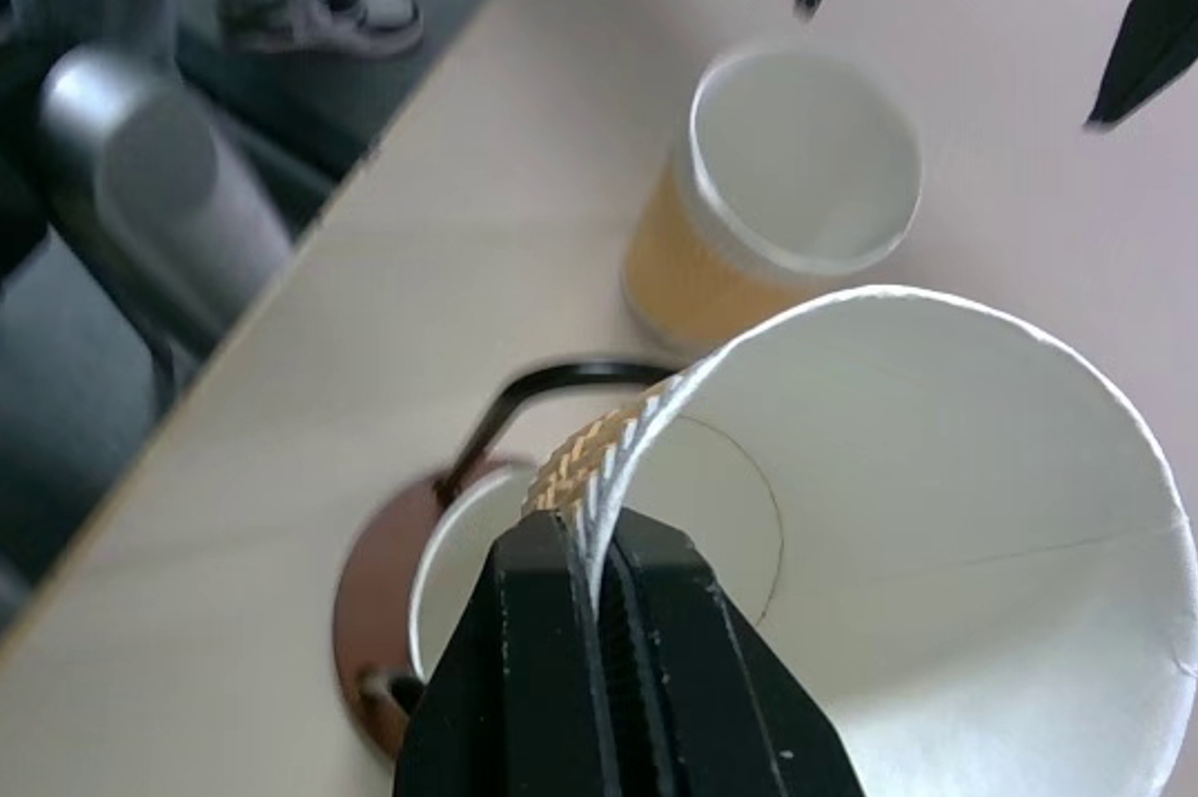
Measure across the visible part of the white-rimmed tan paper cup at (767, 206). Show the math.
Physical span ~ 6.7 cm
Edge pixels: (668, 165), (883, 256)
Span in pixels = sqrt((883 - 668)**2 + (256 - 165)**2) = 233 px
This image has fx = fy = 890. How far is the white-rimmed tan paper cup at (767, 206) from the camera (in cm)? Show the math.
Distance from the camera = focal length * physical span / span in pixels = 890 * 6.7 / 233 = 25.6 cm
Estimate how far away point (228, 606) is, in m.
0.266
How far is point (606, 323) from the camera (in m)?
0.316
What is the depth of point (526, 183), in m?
0.324
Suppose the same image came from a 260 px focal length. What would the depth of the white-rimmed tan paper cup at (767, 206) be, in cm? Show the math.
Distance from the camera = focal length * physical span / span in pixels = 260 * 6.7 / 233 = 7.5 cm
